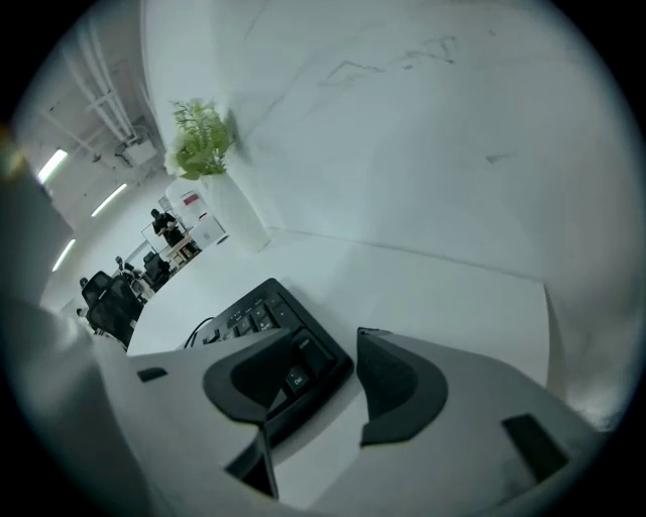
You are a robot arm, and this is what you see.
<question>How far is point (200, 285) from where the picture was taken? Reply in plain English.</question>
<answer>That's 29.9 cm.</answer>
<question>How far is point (379, 138) from where the picture was taken? Reply in plain English.</question>
<answer>That's 11.5 cm.</answer>
<question>How far is point (373, 274) from where the picture was taken? Reply in plain English.</question>
<answer>That's 15.0 cm.</answer>
<question>How far is point (394, 251) from where the picture was taken? Reply in plain English.</question>
<answer>That's 16.4 cm.</answer>
<question>How far is point (385, 128) from where the picture was taken? Reply in plain English.</question>
<answer>That's 10.5 cm.</answer>
<question>How far is point (277, 298) from where the picture was taken? Reply in plain English.</question>
<answer>That's 15.0 cm.</answer>
